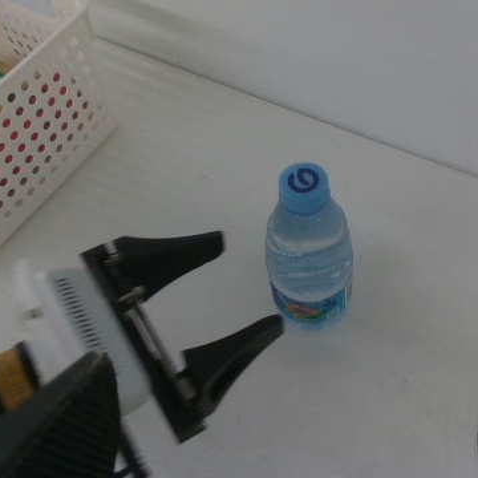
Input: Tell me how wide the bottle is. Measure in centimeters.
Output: 6.0 centimeters.
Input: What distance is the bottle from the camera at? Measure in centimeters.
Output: 40.1 centimeters.
